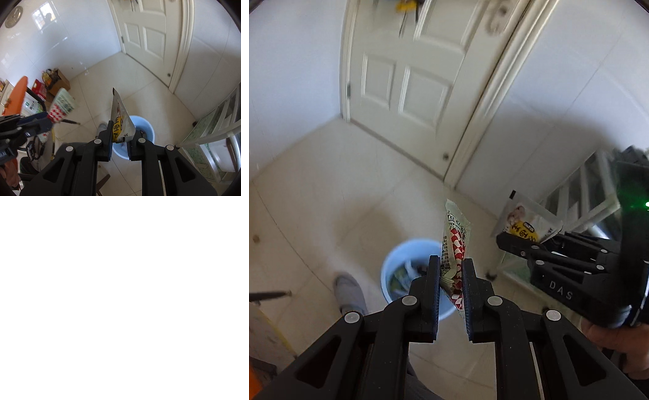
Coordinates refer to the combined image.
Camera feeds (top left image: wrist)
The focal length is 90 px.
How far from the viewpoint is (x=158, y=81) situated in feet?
3.109

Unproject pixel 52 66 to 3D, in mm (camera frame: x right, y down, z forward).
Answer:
(-912, -453, 979)

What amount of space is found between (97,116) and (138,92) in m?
0.482

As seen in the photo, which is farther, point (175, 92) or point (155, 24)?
point (175, 92)

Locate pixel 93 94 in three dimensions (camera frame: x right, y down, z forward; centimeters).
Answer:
(-29.0, -4.9, 104.5)

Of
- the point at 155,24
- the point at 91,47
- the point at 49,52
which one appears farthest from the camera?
the point at 91,47

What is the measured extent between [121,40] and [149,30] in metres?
0.653

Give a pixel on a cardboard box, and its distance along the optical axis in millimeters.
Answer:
(57, 84), 1011 millimeters

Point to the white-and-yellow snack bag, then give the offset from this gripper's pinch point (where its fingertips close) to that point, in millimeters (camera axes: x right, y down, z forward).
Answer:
[120,120], offset (1, -14, -32)

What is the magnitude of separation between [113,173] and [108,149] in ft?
2.542

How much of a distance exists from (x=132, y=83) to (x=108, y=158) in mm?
982

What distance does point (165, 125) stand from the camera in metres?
0.712

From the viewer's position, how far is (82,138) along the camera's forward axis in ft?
2.623

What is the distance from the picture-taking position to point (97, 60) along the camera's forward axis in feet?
4.337

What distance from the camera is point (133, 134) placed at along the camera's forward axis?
81 mm

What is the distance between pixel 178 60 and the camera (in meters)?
0.536

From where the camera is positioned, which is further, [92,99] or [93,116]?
[92,99]

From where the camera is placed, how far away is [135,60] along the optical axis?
3.914 ft

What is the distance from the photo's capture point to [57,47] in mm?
852
